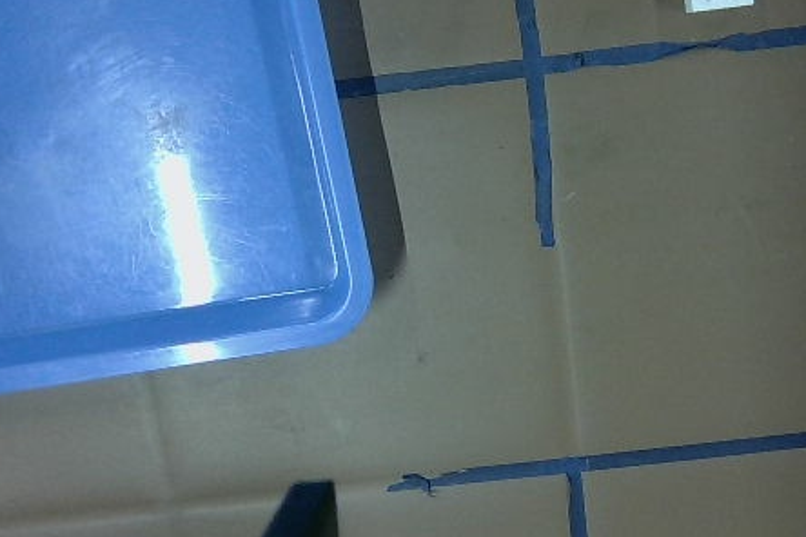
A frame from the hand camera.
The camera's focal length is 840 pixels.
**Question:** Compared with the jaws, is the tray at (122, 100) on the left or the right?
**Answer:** left

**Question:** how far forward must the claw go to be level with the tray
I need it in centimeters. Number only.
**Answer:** 30.7

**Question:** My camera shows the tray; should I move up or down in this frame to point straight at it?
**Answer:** up

